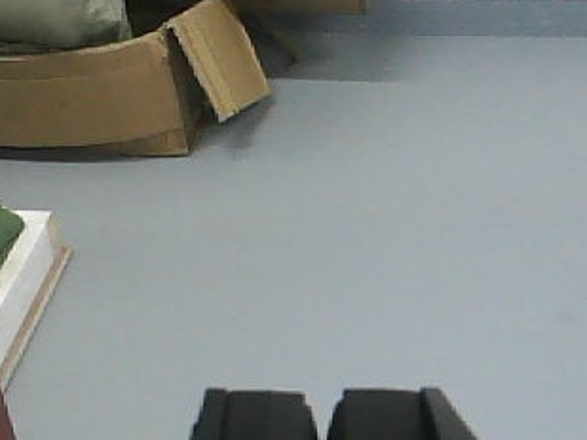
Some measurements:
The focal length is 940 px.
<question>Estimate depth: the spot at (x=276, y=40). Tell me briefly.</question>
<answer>The distance between the lens and the spot at (x=276, y=40) is 2.16m.</answer>
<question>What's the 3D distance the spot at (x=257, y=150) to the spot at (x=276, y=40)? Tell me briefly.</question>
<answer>The estimated distance from the spot at (x=276, y=40) to the spot at (x=257, y=150) is 0.43m.</answer>
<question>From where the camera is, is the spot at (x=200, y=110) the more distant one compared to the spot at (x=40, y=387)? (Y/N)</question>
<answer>Y.</answer>
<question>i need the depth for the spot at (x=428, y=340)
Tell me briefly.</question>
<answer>The range from the camera to the spot at (x=428, y=340) is 1.40m.</answer>
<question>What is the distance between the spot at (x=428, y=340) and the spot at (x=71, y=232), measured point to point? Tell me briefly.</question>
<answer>The actual distance between the spot at (x=428, y=340) and the spot at (x=71, y=232) is close to 0.66m.</answer>
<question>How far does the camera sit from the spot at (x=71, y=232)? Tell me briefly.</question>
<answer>From where the picture was taken, the spot at (x=71, y=232) is about 1.65m away.</answer>
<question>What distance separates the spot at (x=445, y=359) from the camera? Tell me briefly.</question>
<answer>From the lens, the spot at (x=445, y=359) is about 1.36m away.</answer>
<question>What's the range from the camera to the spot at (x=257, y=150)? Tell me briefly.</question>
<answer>From the lens, the spot at (x=257, y=150) is about 1.83m away.</answer>
